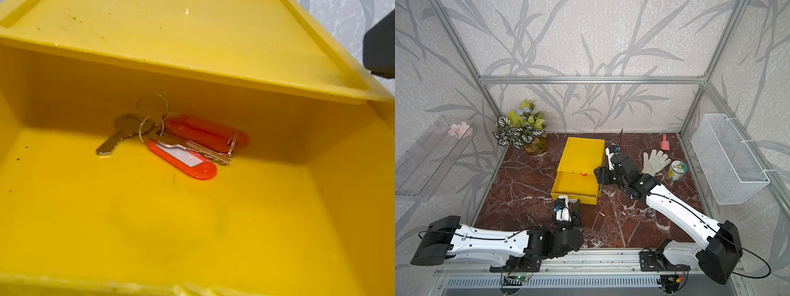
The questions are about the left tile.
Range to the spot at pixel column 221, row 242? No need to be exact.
roughly 17 cm
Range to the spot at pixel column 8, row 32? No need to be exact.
roughly 15 cm
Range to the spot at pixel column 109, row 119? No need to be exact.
roughly 23 cm
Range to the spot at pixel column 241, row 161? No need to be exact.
roughly 22 cm
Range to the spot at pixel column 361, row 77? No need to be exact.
roughly 19 cm
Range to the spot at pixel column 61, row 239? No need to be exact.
roughly 16 cm
